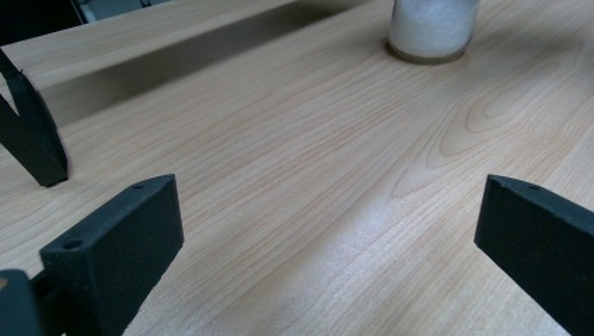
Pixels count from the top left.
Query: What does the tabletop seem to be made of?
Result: It seems to be made of light wood or a wood-look laminate.
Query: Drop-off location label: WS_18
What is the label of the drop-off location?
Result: The drop-off location is labelled WS_18.
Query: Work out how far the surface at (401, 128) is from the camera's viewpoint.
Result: 6.1 in
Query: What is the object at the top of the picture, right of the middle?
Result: It is a whitish, rounded container-like object, with only its lower part in view.
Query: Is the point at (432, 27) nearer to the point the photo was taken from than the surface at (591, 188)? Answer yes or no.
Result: no
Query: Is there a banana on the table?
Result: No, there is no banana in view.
